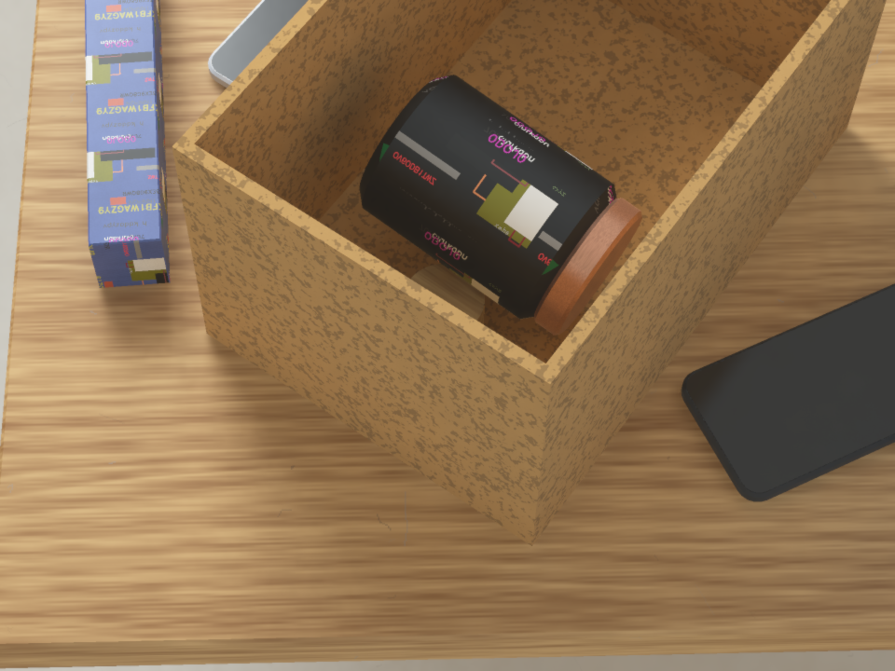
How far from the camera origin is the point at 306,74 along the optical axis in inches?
39.45

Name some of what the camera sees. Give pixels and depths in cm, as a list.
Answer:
- jar [498, 203]: 100.4 cm

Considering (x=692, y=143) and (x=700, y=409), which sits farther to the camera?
(x=692, y=143)

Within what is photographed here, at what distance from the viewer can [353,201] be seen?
1.123 meters

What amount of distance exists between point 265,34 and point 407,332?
296 mm

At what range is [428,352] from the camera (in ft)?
3.071

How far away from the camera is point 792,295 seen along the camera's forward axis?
1101 mm

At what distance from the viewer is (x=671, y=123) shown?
1148mm

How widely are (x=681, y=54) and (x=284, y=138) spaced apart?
0.261m

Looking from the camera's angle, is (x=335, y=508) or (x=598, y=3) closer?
(x=335, y=508)

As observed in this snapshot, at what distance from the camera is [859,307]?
3.573 ft

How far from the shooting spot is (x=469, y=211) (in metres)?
1.008

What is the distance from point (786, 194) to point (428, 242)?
0.201 meters

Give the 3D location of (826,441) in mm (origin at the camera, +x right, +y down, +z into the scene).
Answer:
(186, 52, 1053)

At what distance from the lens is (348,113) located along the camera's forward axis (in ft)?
3.517

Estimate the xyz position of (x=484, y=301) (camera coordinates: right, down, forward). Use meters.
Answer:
(0.018, -0.017, 1.056)

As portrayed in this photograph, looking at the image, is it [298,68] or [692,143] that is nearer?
[298,68]

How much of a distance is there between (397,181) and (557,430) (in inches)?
6.06
